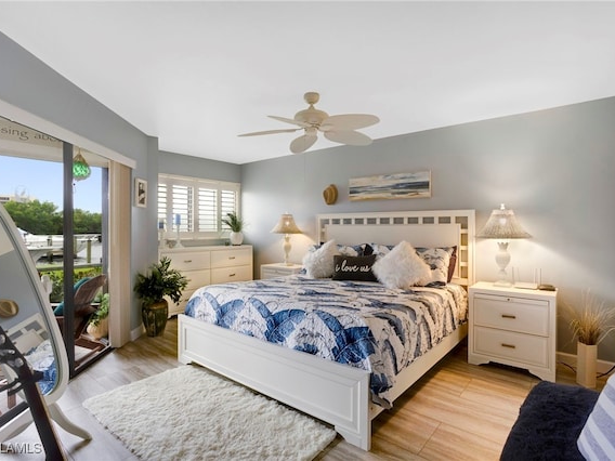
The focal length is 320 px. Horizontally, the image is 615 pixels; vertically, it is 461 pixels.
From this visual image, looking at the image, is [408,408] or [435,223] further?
[435,223]

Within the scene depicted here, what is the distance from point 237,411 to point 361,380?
979 mm

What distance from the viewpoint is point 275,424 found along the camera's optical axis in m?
2.14

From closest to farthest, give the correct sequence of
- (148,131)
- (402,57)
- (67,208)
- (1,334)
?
(1,334) → (402,57) → (67,208) → (148,131)

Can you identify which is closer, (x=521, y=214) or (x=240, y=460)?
(x=240, y=460)

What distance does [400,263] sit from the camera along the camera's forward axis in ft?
10.4

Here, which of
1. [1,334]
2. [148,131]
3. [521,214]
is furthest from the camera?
[148,131]

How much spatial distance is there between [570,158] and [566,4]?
184 centimetres

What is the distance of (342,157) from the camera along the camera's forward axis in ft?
15.3

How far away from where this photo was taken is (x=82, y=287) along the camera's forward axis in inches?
118

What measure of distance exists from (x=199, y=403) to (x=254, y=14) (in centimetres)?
261

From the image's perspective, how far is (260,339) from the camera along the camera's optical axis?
2.49m

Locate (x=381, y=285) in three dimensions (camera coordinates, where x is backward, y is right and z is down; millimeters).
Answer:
(-3245, 754, 554)

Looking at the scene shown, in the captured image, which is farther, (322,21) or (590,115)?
(590,115)

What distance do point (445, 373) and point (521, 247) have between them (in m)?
1.55

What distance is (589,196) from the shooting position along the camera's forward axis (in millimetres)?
2950

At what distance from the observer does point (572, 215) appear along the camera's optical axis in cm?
304

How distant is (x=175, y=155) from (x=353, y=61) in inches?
150

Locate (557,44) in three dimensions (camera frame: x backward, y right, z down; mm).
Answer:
(-2038, 1606, -1194)

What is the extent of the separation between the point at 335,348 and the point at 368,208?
2685 millimetres

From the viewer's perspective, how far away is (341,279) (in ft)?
11.6

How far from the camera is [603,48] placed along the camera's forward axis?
6.80 ft

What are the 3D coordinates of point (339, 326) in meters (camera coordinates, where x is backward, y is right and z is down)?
(-2.09, 0.21, 0.63)
